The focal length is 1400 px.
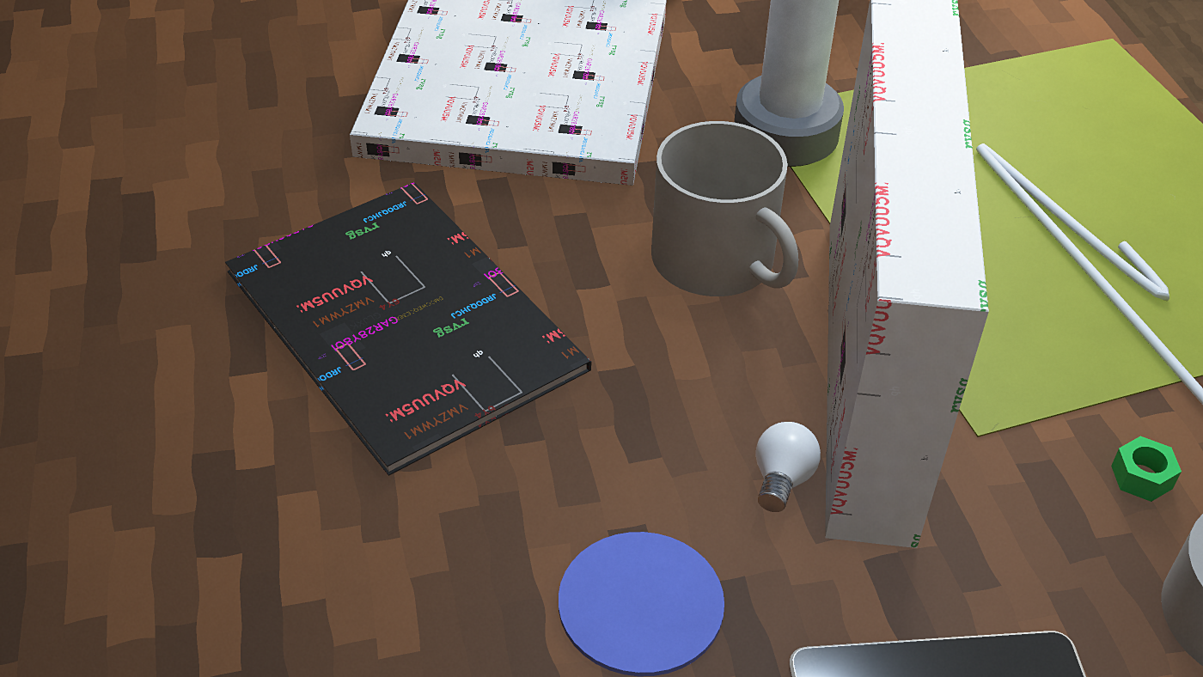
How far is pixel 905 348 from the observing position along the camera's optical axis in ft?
2.26

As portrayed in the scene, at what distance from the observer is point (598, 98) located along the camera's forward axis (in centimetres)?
106.5

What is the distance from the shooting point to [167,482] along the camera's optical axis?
2.712 feet

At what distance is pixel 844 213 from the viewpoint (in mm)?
892

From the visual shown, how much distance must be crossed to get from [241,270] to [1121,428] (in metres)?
0.58

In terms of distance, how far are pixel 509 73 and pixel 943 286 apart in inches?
19.98

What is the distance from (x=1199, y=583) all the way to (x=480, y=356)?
0.44 metres

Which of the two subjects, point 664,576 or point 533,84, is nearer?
point 664,576

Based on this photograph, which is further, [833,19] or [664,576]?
[833,19]

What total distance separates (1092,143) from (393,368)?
0.57 m

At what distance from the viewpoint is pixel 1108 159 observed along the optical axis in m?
1.06

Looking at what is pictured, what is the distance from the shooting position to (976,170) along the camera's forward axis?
1.04 meters

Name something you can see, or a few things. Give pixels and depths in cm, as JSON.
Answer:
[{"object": "book", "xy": [406, 325], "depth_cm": 90.9}]

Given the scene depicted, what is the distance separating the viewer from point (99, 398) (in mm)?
872

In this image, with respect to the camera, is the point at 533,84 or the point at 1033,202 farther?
the point at 533,84

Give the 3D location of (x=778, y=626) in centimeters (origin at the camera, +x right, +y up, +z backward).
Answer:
(9.7, -15.8, -76.4)

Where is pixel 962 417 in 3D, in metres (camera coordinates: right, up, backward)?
(0.226, -0.049, -0.874)

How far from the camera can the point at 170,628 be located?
29.79 inches
